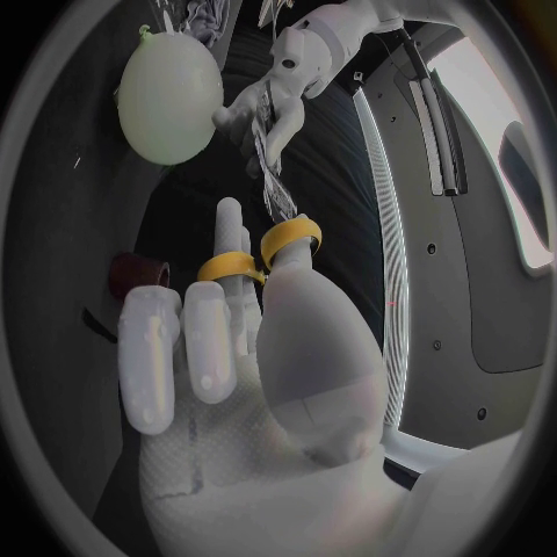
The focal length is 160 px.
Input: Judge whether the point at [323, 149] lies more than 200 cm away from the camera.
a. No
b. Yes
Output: a.
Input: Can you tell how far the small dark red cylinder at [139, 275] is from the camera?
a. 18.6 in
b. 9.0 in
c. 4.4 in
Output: b.
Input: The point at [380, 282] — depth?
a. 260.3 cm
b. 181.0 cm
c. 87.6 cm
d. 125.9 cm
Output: d.
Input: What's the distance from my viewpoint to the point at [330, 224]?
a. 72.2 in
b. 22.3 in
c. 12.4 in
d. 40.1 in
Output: d.
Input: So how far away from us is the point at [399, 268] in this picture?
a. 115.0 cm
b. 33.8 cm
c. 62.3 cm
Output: a.
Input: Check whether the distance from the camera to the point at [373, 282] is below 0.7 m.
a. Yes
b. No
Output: b.
